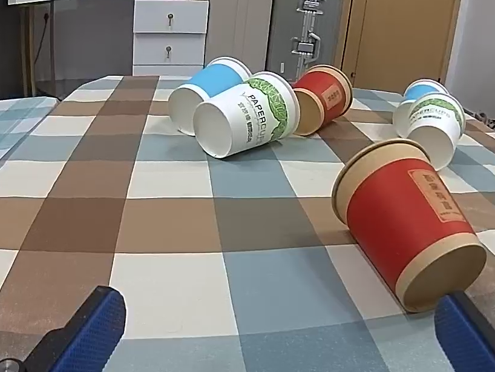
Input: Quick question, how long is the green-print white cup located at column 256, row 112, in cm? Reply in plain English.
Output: Measured end to end, the green-print white cup located at column 256, row 112 is approximately 10.5 cm.
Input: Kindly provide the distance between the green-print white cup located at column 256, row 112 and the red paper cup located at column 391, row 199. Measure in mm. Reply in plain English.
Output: The distance from the green-print white cup located at column 256, row 112 to the red paper cup located at column 391, row 199 is 174 mm.
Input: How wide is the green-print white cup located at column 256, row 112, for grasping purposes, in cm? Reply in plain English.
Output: The width across the green-print white cup located at column 256, row 112 works out to 6.2 cm.
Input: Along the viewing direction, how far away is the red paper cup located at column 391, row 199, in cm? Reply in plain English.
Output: In this image, the depth of the red paper cup located at column 391, row 199 is roughly 21.3 cm.
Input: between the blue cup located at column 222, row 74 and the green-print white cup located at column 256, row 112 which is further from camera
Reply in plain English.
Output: Of the blue cup located at column 222, row 74 and the green-print white cup located at column 256, row 112, the one farther from the camera is the blue cup.
